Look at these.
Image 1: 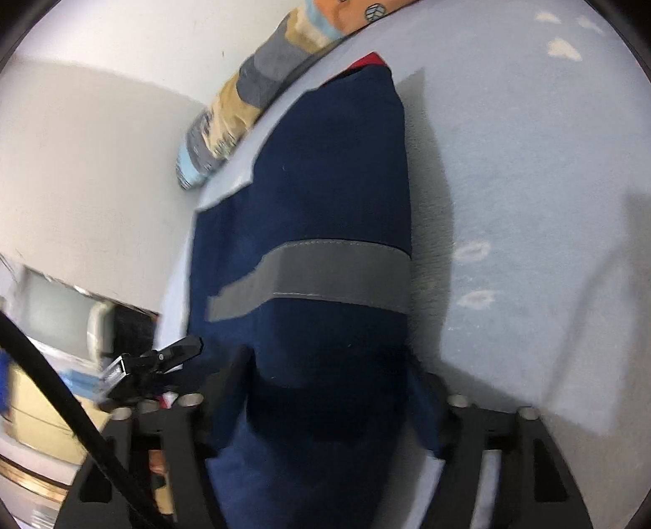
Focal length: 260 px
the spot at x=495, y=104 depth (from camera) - 0.110 m
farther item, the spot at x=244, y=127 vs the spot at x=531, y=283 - the spot at x=244, y=127
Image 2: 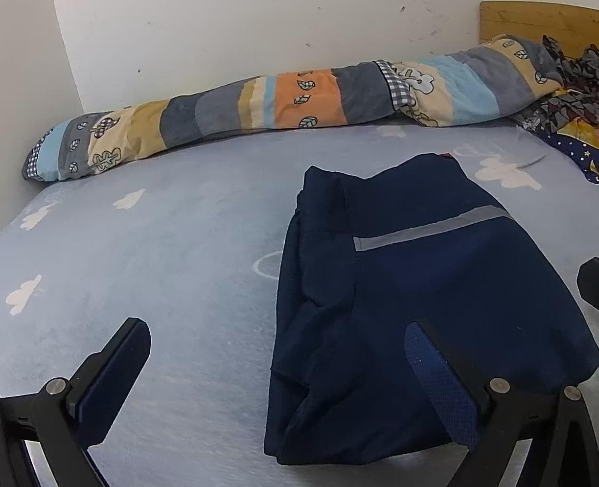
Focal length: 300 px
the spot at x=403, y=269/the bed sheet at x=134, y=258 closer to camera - the spot at x=403, y=269
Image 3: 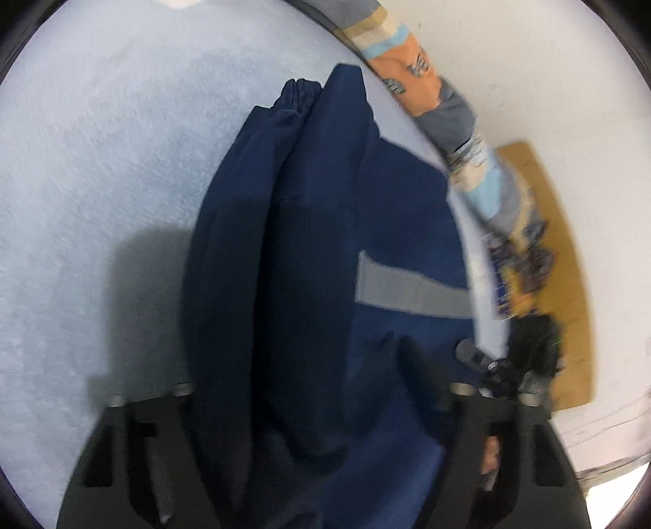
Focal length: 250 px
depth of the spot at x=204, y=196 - 0.102 m
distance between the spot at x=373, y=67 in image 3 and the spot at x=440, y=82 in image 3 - 0.196 m
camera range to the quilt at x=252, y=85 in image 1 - 0.502 m
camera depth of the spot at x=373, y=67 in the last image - 0.388 m
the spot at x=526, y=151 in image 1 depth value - 0.091 m
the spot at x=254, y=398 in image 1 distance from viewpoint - 0.098 m
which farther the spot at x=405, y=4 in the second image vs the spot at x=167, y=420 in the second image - the spot at x=405, y=4 in the second image
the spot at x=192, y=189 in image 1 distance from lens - 1.034 m
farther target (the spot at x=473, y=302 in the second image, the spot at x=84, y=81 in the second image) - the spot at x=84, y=81 in the second image
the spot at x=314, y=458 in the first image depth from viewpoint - 0.082 m
